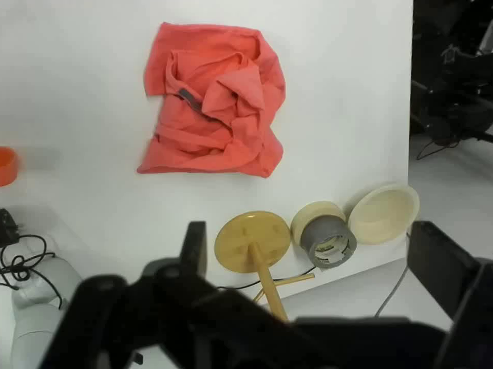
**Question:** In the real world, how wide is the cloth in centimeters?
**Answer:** About 18.1 centimeters.

